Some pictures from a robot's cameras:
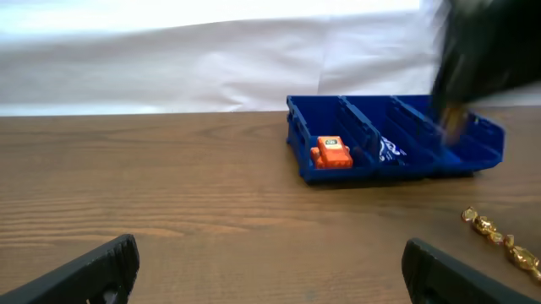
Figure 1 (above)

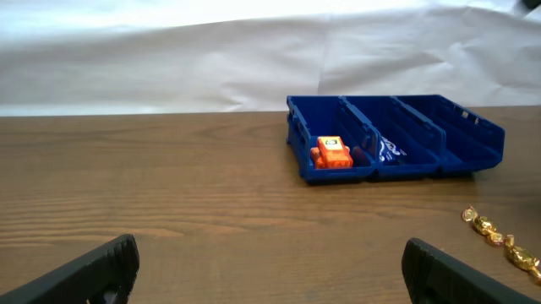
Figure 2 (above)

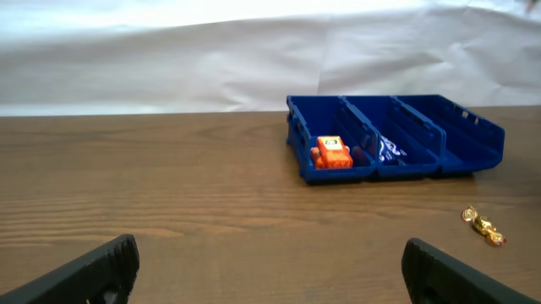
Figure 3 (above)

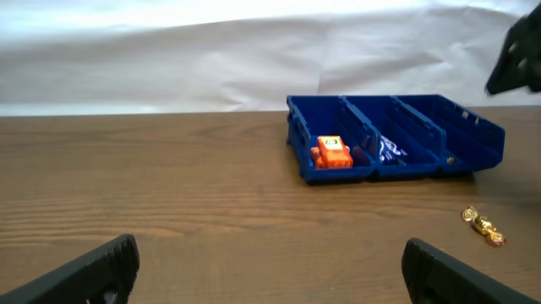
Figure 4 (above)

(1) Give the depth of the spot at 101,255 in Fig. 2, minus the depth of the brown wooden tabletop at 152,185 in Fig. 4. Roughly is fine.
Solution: -0.31 m
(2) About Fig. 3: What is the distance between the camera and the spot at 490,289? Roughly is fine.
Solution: 0.06 m
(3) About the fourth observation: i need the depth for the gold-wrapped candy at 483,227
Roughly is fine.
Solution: 0.32 m
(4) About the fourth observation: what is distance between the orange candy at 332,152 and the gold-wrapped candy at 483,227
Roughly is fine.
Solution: 0.20 m
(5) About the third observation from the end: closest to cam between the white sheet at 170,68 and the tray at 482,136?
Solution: the tray
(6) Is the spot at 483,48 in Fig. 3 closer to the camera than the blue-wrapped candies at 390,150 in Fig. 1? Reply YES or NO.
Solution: NO
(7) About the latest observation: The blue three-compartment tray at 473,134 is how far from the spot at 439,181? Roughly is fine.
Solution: 0.10 m
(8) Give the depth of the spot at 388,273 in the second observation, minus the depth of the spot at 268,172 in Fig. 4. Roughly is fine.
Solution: -0.15 m
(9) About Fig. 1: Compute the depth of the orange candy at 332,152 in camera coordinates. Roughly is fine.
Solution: 0.39 m
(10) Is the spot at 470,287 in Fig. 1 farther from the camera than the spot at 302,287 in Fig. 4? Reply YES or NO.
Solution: NO
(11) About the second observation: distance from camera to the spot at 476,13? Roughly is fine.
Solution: 0.56 m
